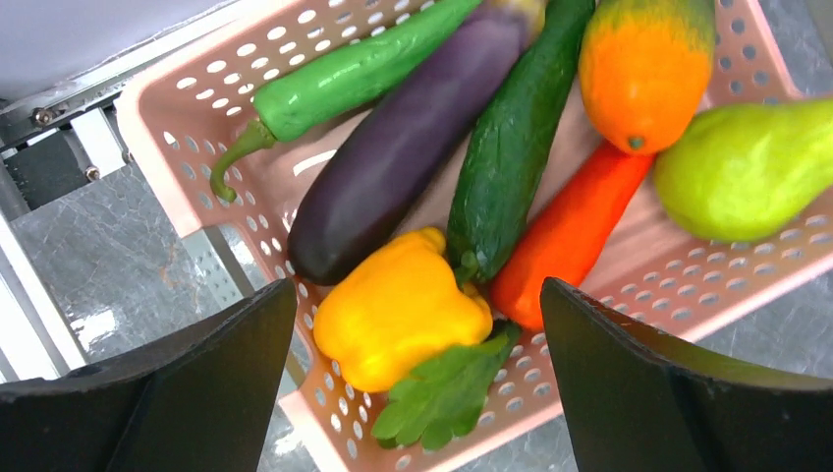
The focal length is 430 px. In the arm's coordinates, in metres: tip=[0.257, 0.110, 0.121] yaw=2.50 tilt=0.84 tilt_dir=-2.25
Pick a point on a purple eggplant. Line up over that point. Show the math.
Purple eggplant: pixel (380, 171)
Spot straight below the gripper: (414, 273)
Error right in the image ≈ -0.016 m
Error up in the image ≈ 0.048 m
Image right, in the arm's axes = (cos(yaw), sin(yaw)) = (cos(2.50), sin(2.50)) = (-0.801, 0.598)
Image up, in the arm's axes = (-sin(yaw), cos(yaw)) = (-0.598, -0.801)
Move = error right · image right + error up · image up = -0.016 · (-0.801, 0.598) + 0.048 · (-0.598, -0.801) = (-0.016, -0.048) m
Target = tip + move = (0.257, 0.110) + (-0.016, -0.048) = (0.241, 0.062) m
Distance to move = √((-0.016)² + (-0.048)²) = 0.051 m
Lined up before moving (within 0.02 m)? 0.051 ≥ 0.02, so no
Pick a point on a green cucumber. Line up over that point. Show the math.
Green cucumber: pixel (513, 135)
Spot straight below the gripper: (414, 273)
Error right in the image ≈ 0.050 m
Error up in the image ≈ 0.066 m
Image right, in the arm's axes = (cos(yaw), sin(yaw)) = (cos(2.50), sin(2.50)) = (-0.801, 0.598)
Image up, in the arm's axes = (-sin(yaw), cos(yaw)) = (-0.598, -0.801)
Move = error right · image right + error up · image up = 0.050 · (-0.801, 0.598) + 0.066 · (-0.598, -0.801) = (-0.080, -0.023) m
Target = tip + move = (0.257, 0.110) + (-0.080, -0.023) = (0.177, 0.087) m
Distance to move = √((-0.080)² + (-0.023)²) = 0.083 m
Lined up before moving (within 0.02 m)? 0.083 ≥ 0.02, so no
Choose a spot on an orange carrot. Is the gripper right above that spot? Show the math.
Orange carrot: pixel (559, 246)
Spot straight below the gripper: (414, 273)
Error right in the image ≈ 0.076 m
Error up in the image ≈ 0.010 m
Image right, in the arm's axes = (cos(yaw), sin(yaw)) = (cos(2.50), sin(2.50)) = (-0.801, 0.598)
Image up, in the arm's axes = (-sin(yaw), cos(yaw)) = (-0.598, -0.801)
Move = error right · image right + error up · image up = 0.076 · (-0.801, 0.598) + 0.010 · (-0.598, -0.801) = (-0.067, 0.037) m
Target = tip + move = (0.257, 0.110) + (-0.067, 0.037) = (0.190, 0.147) m
Distance to move = √((-0.067)² + 0.037²) = 0.077 m
Lined up (within 0.02 m)? 0.077 ≥ 0.02, so no
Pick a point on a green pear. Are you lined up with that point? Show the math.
Green pear: pixel (745, 171)
Spot straight below the gripper: (414, 273)
Error right in the image ≈ 0.152 m
Error up in the image ≈ 0.046 m
Image right, in the arm's axes = (cos(yaw), sin(yaw)) = (cos(2.50), sin(2.50)) = (-0.801, 0.598)
Image up, in the arm's axes = (-sin(yaw), cos(yaw)) = (-0.598, -0.801)
Move = error right · image right + error up · image up = 0.152 · (-0.801, 0.598) + 0.046 · (-0.598, -0.801) = (-0.149, 0.054) m
Target = tip + move = (0.257, 0.110) + (-0.149, 0.054) = (0.108, 0.164) m
Distance to move = √((-0.149)² + 0.054²) = 0.158 m
Lined up (within 0.02 m)? 0.158 ≥ 0.02, so no
